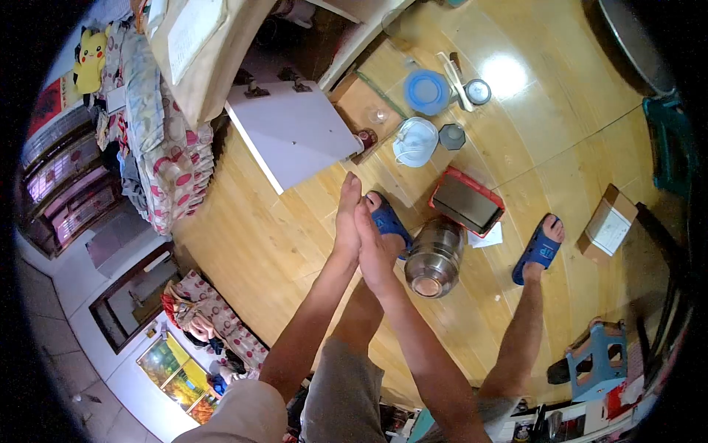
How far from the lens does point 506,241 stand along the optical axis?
62.5 centimetres

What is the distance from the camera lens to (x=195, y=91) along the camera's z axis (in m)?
0.238

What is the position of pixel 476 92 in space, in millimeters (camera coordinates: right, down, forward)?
(294, -331, 445)

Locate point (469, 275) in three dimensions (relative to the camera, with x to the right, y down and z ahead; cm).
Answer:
(40.7, 18.9, 75.5)

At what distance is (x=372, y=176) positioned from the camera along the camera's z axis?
74.1 centimetres

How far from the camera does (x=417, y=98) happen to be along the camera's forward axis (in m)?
0.336

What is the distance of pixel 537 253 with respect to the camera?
528 mm

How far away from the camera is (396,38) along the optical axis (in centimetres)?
47.4

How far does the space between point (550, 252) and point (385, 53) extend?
2.485 ft

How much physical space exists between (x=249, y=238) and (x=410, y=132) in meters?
1.352

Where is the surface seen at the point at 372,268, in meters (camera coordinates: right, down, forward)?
(0.016, 0.057, 0.290)

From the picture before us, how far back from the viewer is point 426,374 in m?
0.280

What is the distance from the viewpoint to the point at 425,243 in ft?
1.983

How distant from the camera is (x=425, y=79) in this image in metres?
0.315
